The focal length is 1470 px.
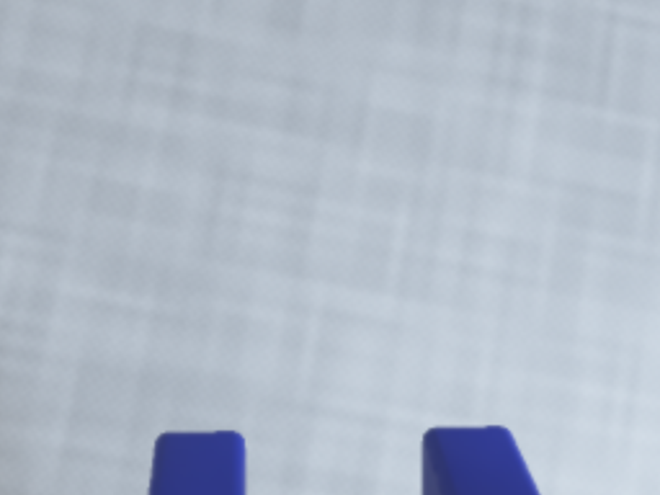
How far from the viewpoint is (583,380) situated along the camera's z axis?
11.45 inches

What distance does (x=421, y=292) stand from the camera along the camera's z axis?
287mm

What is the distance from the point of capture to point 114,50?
0.282 metres

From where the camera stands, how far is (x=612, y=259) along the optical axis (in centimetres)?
29.5
